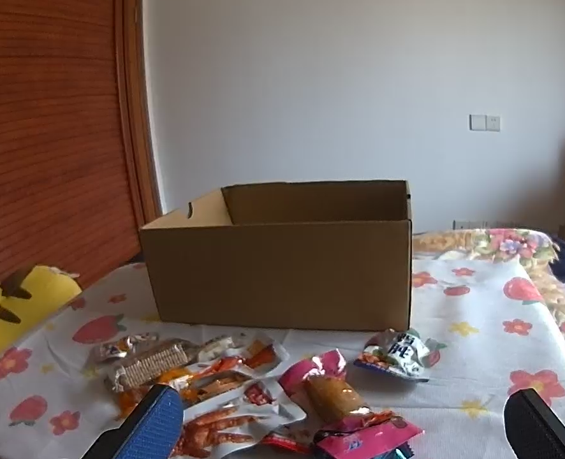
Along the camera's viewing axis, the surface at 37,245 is 894 millimetres out.
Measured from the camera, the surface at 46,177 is 935 millimetres away.
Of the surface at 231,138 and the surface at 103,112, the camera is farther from the surface at 231,138.
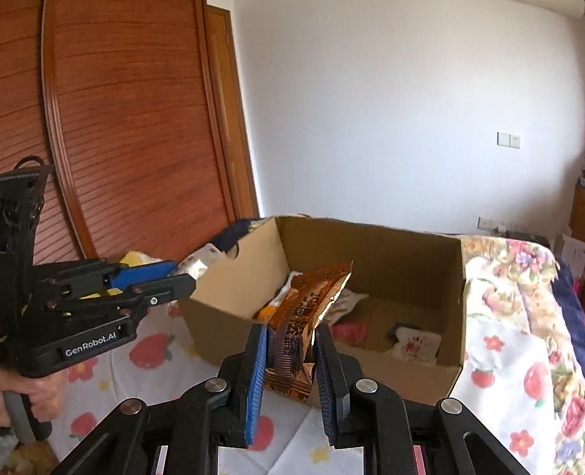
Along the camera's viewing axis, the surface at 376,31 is 1405 millimetres out.
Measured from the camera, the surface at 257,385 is 81 millimetres away.
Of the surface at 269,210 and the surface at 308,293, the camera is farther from the surface at 269,210.
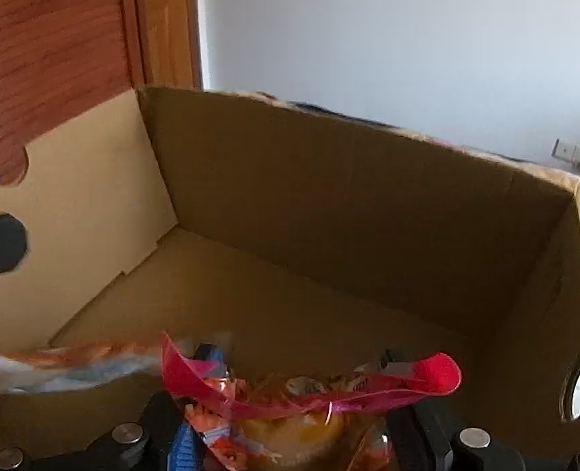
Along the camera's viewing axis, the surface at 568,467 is 61 millimetres out.
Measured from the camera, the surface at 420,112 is 1723 millimetres away.
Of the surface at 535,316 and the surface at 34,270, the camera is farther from the surface at 34,270.
